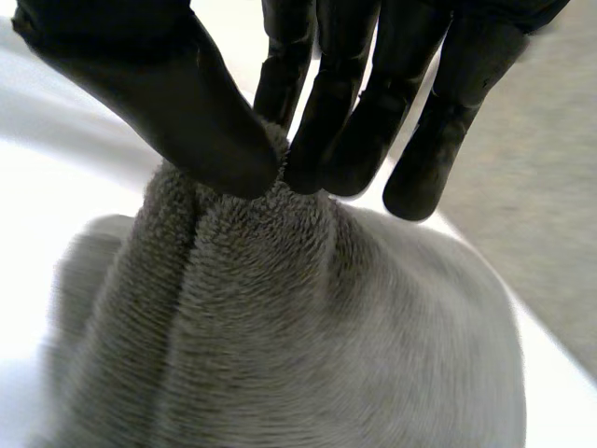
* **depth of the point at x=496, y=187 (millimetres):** 677
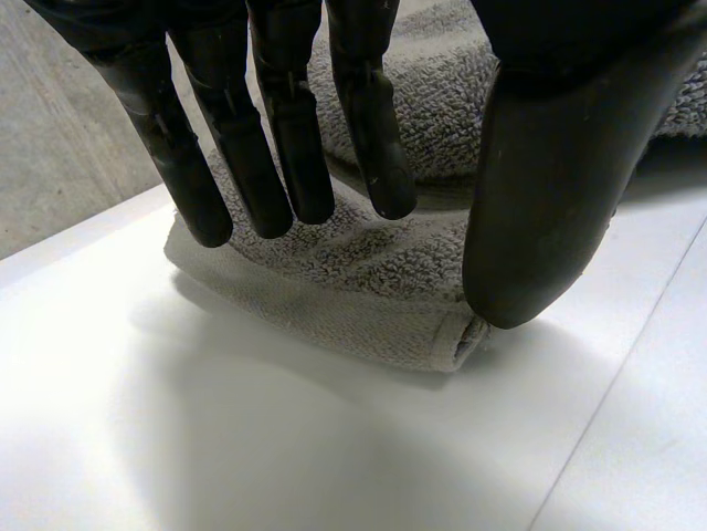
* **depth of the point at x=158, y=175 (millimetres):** 533
